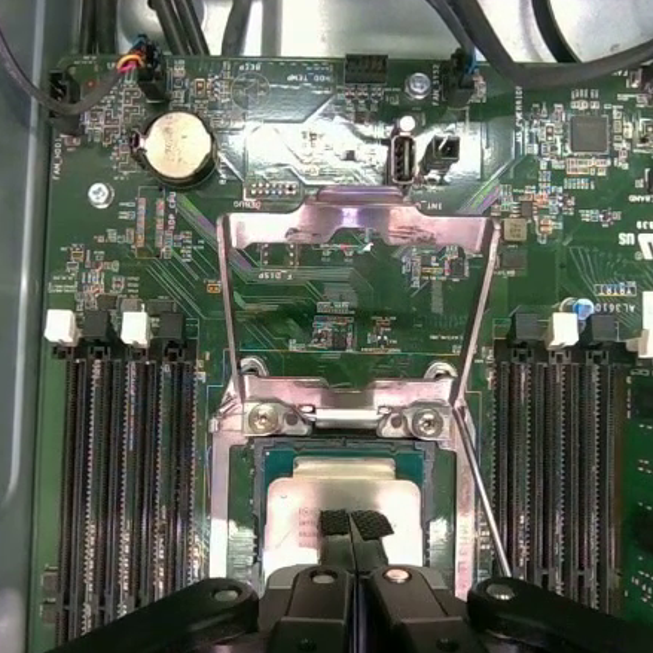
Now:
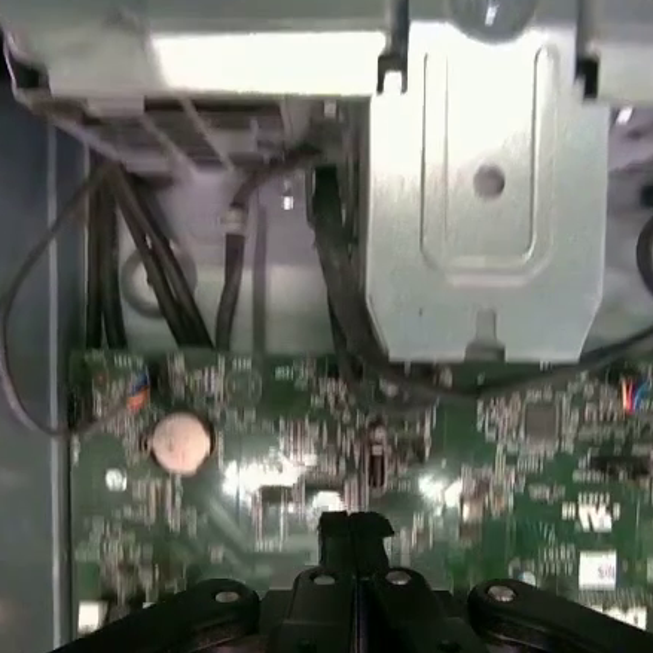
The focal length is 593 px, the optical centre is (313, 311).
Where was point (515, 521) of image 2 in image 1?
[565, 250]
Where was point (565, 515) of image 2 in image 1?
[623, 242]
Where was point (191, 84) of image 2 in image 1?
out of view
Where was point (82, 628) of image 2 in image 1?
[49, 343]
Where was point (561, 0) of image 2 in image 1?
out of view
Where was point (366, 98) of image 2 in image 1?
out of view
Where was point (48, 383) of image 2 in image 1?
[30, 69]
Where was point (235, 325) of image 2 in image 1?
[243, 53]
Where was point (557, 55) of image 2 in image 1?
out of view
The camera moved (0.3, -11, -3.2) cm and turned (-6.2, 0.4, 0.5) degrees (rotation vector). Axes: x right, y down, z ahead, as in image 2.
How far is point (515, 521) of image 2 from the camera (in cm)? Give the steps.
Same point in image 1: (565, 250)
Lens distortion: small
With the camera's turn undone = (565, 250) rotated by (6.2, -0.4, -0.5) degrees = (564, 182)
Parallax in y = 182 - 521 = -339 px
Pixels from centre = 182 - 311 = -129 px
Depth = (focal length * move down - pixels from centre * move ahead) / parallax = (593 * (-11) - (-129) * (-3.2)) / (-339) = (-6523 - 412.8) / (-339) = -6935.8 / (-339) = 20.5 cm
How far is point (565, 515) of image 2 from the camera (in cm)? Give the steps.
Same point in image 1: (623, 242)
Lens distortion: small
With the camera's turn undone = (623, 242) rotated by (6.2, -0.4, -0.5) degrees = (623, 173)
Parallax in y = 173 - 515 = -342 px
Pixels from centre = 173 - 311 = -138 px
Depth = (focal length * move down - pixels from centre * move ahead) / parallax = (593 * (-11) - (-138) * (-3.2)) / (-342) = (-6523 - 441.6) / (-342) = -6964.6 / (-342) = 20.4 cm
